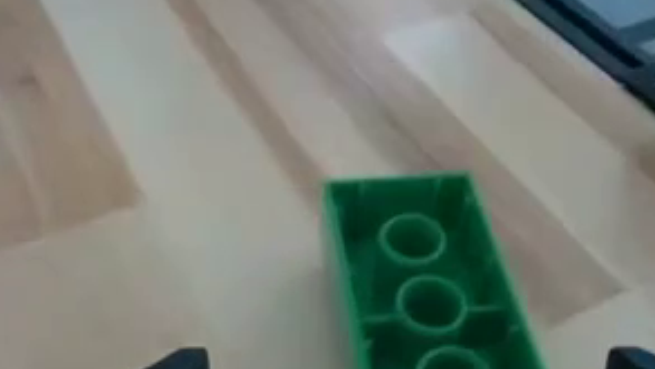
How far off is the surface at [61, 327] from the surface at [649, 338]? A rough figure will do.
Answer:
approx 13 cm
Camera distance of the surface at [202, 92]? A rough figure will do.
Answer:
Roughly 21 cm.
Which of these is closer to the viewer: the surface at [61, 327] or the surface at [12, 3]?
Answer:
The surface at [61, 327] is closer to the camera.
